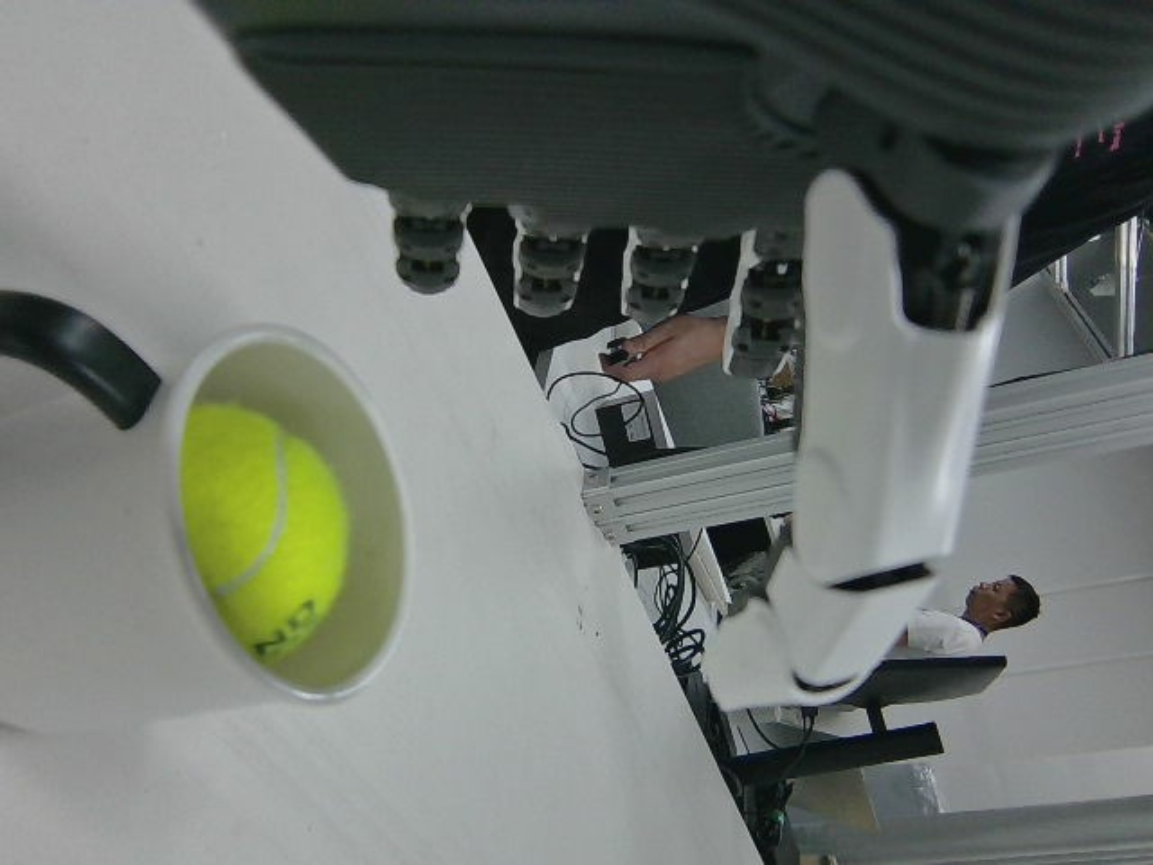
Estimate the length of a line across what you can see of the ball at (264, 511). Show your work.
Real size ≈ 6.3 cm
Endpoints: (252, 411), (283, 660)
Size in the image = √((283 - 252)² + (660 - 411)²) = 251 px
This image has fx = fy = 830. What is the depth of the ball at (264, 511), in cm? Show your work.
Distance = focal length × real size / size in the image = 830 × 6.3 / 251 = 20.8 cm
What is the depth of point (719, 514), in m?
0.676
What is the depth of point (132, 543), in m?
0.160
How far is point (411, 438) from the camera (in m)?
0.449
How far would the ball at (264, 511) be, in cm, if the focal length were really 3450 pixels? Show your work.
Distance = focal length × real size / size in the image = 3450 × 6.3 / 251 = 86.6 cm
